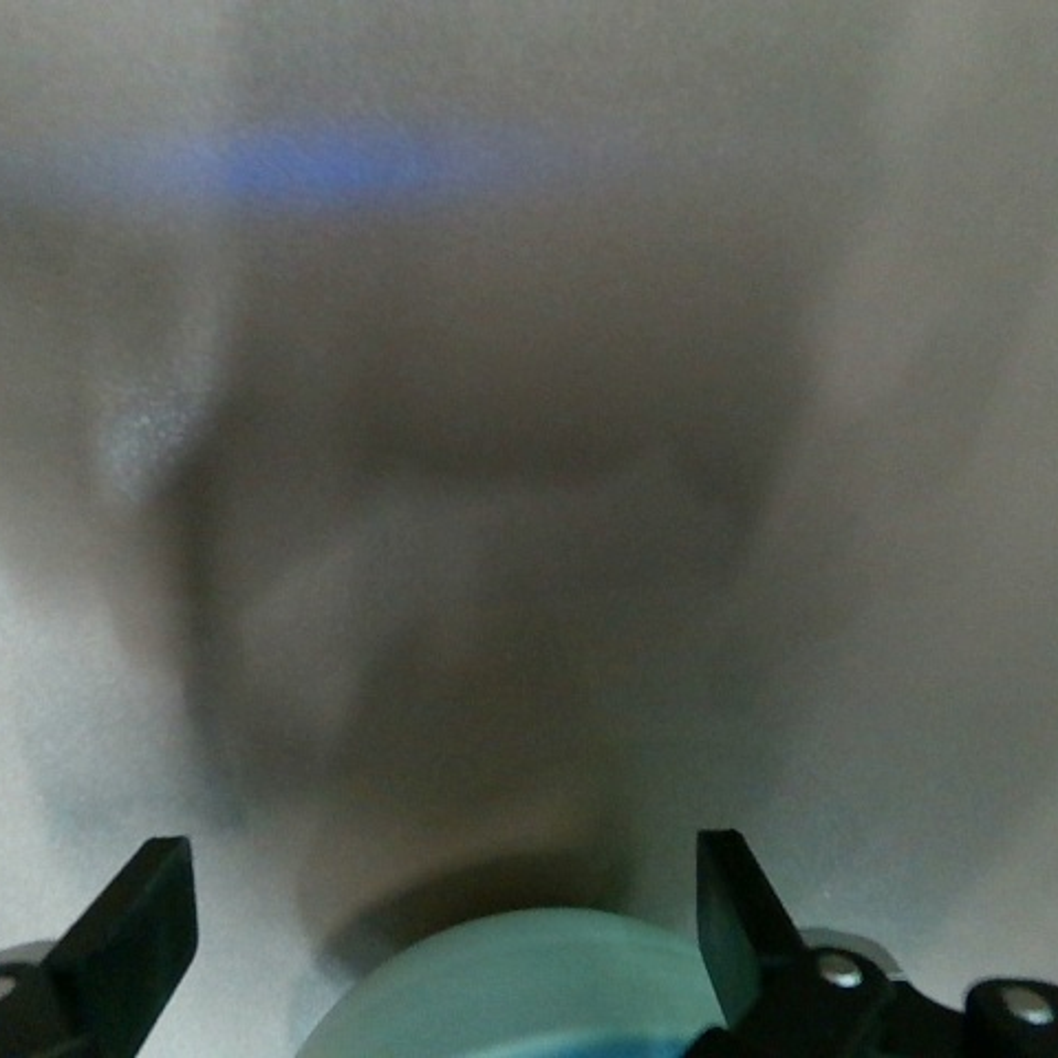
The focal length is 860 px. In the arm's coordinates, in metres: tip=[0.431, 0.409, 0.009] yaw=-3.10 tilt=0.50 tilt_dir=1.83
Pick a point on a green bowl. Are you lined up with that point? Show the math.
Green bowl: at (501, 981)
Going straight down, the gripper lands at: (445, 794)
Error right in the image ≈ 0.007 m
Error up in the image ≈ -0.013 m
Image right, in the arm's axes = (cos(yaw), sin(yaw)) = (cos(-3.10), sin(-3.10)) = (-0.999, -0.042)
Image up, in the arm's axes = (-sin(yaw), cos(yaw)) = (0.042, -0.999)
Move = error right * image right + error up * image up = 0.007 * (-0.999, -0.042) + (-0.013) * (0.042, -0.999) = (-0.008, 0.013) m
Goal = tip + move = (0.431, 0.409) + (-0.008, 0.013) = (0.423, 0.422) m
Length of the move = sqrt((-0.008)^2 + 0.013^2) = 0.015 m
Lined up (within 0.02 m)? 0.015 < 0.02, so yes
